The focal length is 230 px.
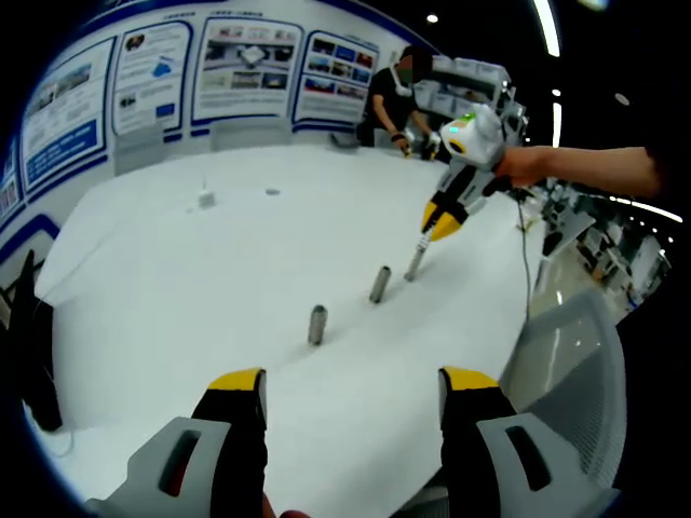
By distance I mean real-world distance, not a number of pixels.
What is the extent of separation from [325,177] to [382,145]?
1.028 metres

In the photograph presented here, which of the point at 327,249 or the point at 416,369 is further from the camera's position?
the point at 327,249

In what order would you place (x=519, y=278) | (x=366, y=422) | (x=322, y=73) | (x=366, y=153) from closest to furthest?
(x=366, y=422) < (x=519, y=278) < (x=366, y=153) < (x=322, y=73)

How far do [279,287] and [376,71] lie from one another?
296.2 cm

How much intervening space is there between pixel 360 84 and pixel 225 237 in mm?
2690

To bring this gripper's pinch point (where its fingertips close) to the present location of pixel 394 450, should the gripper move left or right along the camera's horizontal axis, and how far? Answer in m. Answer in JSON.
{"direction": "right", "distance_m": 0.040}

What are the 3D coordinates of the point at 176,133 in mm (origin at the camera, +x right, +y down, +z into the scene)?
(-1469, -1118, 1295)

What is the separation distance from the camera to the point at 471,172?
10.73 inches

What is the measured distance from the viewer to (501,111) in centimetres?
198.1

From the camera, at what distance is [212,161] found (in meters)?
0.700

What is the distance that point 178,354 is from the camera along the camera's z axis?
18.6cm

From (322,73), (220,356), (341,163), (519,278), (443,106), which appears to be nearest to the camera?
(220,356)

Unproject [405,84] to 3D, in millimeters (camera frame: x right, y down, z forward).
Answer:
(414, -1317, 1262)

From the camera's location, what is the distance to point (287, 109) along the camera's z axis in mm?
1840

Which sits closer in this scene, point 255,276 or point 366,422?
point 366,422

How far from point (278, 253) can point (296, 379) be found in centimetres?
20.7

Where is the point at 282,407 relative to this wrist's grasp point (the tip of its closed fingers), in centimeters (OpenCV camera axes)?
(-6.6, 7.7, 6.4)

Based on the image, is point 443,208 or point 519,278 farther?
point 519,278

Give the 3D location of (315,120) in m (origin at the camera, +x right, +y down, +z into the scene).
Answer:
(-0.357, -1.559, 2.113)

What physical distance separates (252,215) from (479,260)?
511 millimetres

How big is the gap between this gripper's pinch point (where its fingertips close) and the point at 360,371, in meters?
0.125

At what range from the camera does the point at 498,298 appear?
1.223ft

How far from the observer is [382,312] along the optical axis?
11.82 inches

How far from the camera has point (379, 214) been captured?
54.1cm

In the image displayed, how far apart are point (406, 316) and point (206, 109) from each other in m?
2.175

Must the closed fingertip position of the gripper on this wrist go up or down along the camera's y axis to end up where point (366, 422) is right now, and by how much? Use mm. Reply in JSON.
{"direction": "down", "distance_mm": 94}

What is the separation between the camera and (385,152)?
1.348m
